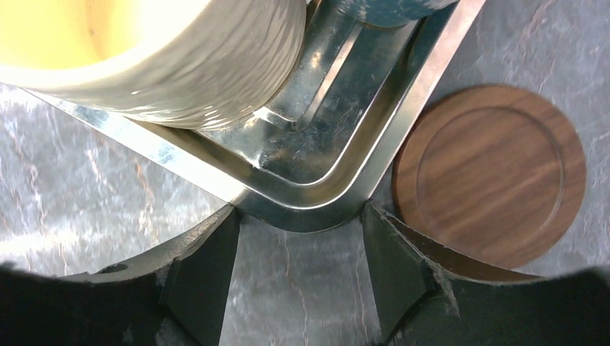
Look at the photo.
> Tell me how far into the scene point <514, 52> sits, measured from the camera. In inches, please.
5.7 in
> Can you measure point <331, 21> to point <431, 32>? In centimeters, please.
4.4 cm
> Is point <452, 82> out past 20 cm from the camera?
No
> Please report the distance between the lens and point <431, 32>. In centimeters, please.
13.5 cm
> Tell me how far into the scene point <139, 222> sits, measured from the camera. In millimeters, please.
156 mm
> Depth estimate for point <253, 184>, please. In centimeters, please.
14.3 cm
